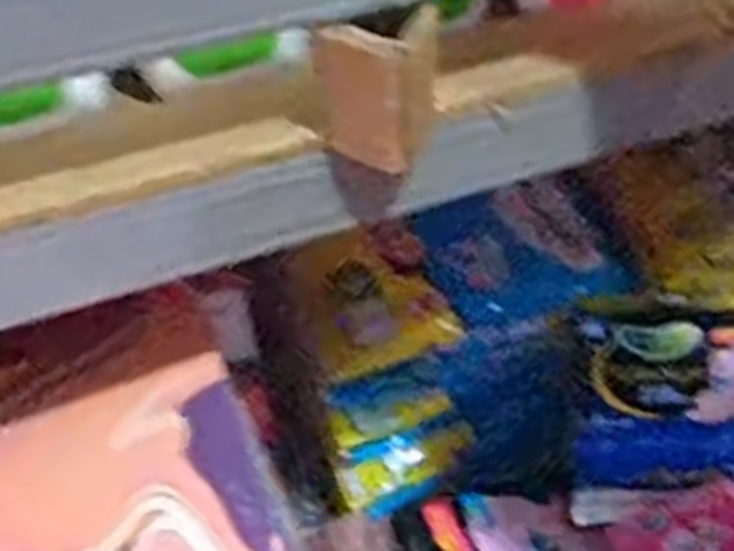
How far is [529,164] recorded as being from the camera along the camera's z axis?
16.31 inches

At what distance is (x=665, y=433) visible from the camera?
0.652 metres

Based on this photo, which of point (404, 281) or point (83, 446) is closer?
point (83, 446)

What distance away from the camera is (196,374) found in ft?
1.545

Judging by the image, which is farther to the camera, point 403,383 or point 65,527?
point 403,383

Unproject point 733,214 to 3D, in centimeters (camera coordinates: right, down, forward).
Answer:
(22.8, -3.9, 72.0)

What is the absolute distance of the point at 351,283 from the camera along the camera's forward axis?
70.6cm

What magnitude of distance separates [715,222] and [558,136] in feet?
1.120

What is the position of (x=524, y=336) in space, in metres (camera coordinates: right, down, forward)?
(0.096, 0.037, 0.714)

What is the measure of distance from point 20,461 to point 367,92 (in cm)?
20.6

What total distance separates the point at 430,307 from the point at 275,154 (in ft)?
1.098

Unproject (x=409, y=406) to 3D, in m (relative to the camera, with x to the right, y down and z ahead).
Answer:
(0.026, 0.080, 0.715)

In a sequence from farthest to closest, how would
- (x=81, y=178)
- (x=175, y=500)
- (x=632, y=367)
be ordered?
1. (x=632, y=367)
2. (x=175, y=500)
3. (x=81, y=178)

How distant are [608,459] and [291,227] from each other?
1.068ft

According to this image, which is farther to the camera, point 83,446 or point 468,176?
point 83,446

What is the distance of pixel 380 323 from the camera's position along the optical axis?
27.79 inches

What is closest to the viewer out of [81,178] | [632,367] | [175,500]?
[81,178]

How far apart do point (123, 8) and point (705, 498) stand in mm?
446

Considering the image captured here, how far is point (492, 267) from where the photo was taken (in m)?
0.711

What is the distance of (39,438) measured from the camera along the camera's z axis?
464 millimetres

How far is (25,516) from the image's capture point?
43.5 centimetres

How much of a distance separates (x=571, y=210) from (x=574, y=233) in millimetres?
14

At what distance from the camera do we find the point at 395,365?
710 mm
